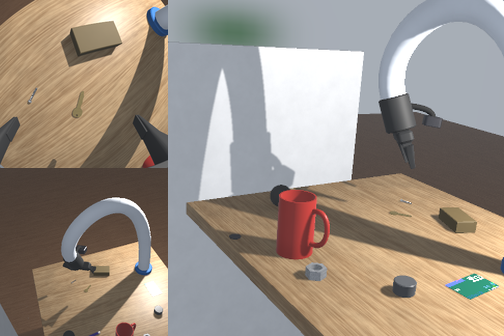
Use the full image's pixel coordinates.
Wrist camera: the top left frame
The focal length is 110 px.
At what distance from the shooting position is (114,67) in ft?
0.740

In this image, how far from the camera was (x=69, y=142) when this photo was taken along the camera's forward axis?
0.212m

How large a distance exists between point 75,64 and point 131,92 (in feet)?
0.446

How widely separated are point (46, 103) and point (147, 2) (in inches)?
15.55

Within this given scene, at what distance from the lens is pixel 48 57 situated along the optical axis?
197 mm

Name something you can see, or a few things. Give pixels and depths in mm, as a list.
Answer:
- key [78, 108]: 210 mm
- block [94, 37]: 186 mm
- bolt [32, 95]: 188 mm

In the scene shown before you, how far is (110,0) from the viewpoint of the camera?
0.220 meters

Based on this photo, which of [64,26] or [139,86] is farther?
[139,86]

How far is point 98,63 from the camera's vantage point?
21.8cm

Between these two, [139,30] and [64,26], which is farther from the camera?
[139,30]

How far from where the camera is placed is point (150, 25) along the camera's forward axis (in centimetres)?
24.7

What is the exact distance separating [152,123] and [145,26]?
25.8 cm

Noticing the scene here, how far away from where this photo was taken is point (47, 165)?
20.3cm

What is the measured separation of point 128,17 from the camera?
9.11 inches

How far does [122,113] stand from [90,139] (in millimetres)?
89

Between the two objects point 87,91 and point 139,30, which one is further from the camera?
point 139,30

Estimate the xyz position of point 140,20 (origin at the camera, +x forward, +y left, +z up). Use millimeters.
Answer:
(240, -151, 165)

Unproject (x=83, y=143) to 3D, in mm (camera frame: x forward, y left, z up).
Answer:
(218, -1, -126)
